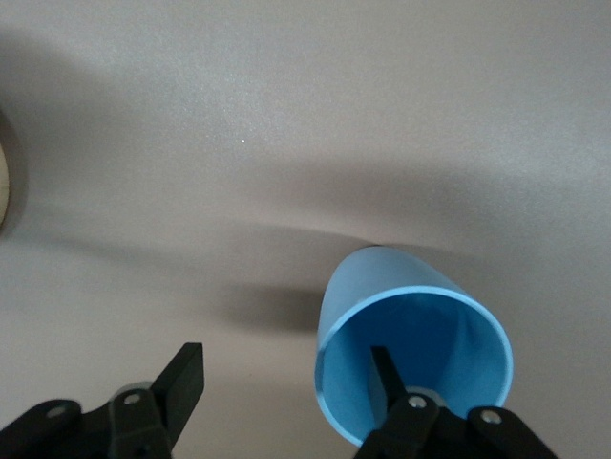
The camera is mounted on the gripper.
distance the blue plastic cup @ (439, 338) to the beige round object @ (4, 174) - 28 centimeters
